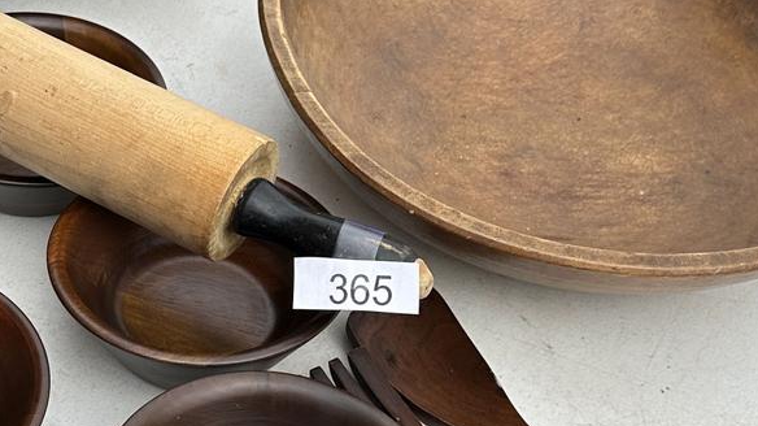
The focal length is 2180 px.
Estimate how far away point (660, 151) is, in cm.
108.1
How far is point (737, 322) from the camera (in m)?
1.055
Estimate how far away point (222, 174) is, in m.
0.966
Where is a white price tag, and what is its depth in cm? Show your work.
Position in the image: (356, 286)
Edge pixels: (293, 283), (415, 287)
Span in the image = √((415 − 293)² + (287 − 283)²) = 122 px
True span ≈ 5.3 cm
Depth = focal length × true span ÷ span in the image = 2180 × 5.3 ÷ 122 = 94.7 cm
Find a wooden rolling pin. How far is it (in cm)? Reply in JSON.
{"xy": [38, 100], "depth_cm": 100.8}
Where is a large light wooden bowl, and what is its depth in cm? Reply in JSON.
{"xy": [599, 79], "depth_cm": 112.2}
